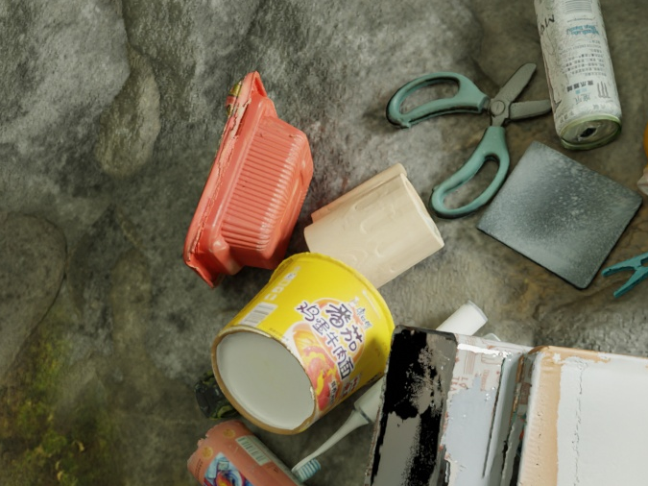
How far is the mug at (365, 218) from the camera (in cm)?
82.7
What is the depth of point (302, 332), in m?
0.711
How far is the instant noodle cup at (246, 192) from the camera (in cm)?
84.0
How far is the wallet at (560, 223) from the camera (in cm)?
78.8
